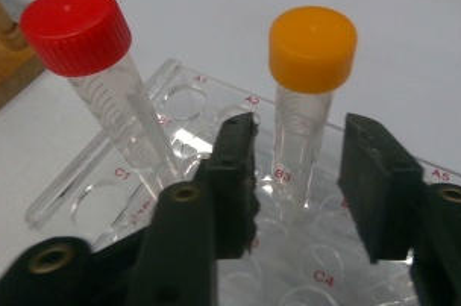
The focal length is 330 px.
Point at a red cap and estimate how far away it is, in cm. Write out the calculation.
Location: (76, 29)
Edge pixels: (36, 51), (118, 9)
Size in pixels = √((118 - 36)² + (51 - 9)²) = 92 px
Physical size ≈ 1.9 cm
Distance from the camera = focal length · physical size / size in pixels = 330 · 1.9 / 92 = 6.8 cm
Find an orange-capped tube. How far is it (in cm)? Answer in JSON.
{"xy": [313, 32], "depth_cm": 7.6}
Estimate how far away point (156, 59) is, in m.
0.239
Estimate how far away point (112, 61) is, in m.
0.075
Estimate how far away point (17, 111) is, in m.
0.212
